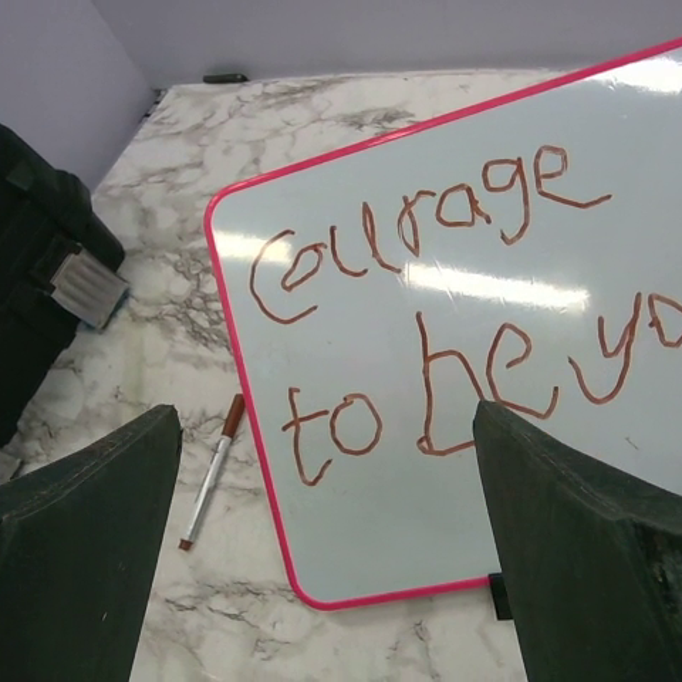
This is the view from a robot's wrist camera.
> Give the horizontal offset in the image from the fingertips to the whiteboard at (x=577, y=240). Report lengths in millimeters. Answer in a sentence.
The arm's lateral step to align the jaws with the whiteboard at (x=577, y=240) is 149 millimeters to the right.
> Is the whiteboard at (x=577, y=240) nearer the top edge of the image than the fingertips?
Yes.
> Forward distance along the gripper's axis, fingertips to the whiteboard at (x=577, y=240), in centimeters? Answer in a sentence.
The approach-axis offset between the TCP and the whiteboard at (x=577, y=240) is 18.9 centimeters.
